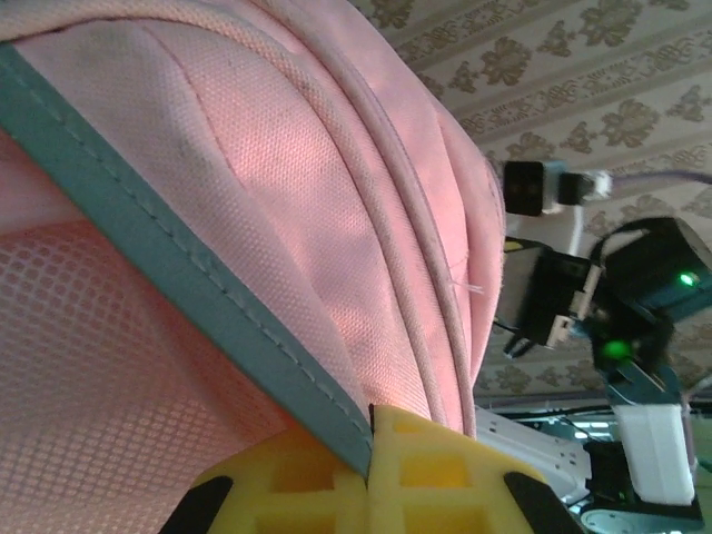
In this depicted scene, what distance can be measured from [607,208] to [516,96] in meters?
0.223

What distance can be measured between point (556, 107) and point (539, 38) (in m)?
0.099

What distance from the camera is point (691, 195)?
2.016 feet

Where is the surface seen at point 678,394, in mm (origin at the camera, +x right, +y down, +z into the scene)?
(278, 111, 375)

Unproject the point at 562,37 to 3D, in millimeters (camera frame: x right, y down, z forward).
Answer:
(281, -320, 595)

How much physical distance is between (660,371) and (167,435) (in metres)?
0.401

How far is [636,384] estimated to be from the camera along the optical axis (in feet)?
1.181

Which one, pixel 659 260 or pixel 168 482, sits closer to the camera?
pixel 168 482

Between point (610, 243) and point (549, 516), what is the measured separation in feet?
1.122

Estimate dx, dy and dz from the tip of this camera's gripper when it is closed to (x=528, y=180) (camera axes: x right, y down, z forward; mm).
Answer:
(123, -99, 226)

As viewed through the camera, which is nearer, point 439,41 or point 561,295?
point 561,295

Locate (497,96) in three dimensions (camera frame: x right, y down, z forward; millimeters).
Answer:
(211, -262, 658)

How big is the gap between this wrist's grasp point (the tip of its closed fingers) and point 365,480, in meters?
0.031

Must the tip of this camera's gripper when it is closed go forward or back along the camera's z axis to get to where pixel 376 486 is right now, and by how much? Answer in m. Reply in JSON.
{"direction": "back", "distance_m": 0.033}

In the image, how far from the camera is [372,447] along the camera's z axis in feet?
0.230

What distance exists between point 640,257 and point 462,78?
0.451m

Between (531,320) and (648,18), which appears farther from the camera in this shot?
(648,18)

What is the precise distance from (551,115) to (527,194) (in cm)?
39.6

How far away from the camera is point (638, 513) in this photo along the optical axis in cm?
47.7

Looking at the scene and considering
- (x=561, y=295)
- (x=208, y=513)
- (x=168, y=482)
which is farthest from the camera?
(x=561, y=295)

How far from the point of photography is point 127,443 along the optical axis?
0.282 ft

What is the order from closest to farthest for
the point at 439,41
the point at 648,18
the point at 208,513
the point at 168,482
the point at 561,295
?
the point at 208,513 → the point at 168,482 → the point at 561,295 → the point at 648,18 → the point at 439,41

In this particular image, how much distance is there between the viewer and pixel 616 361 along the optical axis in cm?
35.5

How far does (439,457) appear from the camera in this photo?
71 mm

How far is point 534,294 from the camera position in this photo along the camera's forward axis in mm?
303

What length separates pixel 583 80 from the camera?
60.7cm

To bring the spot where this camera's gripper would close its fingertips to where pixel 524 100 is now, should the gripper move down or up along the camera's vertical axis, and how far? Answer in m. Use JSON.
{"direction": "up", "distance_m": 0.285}
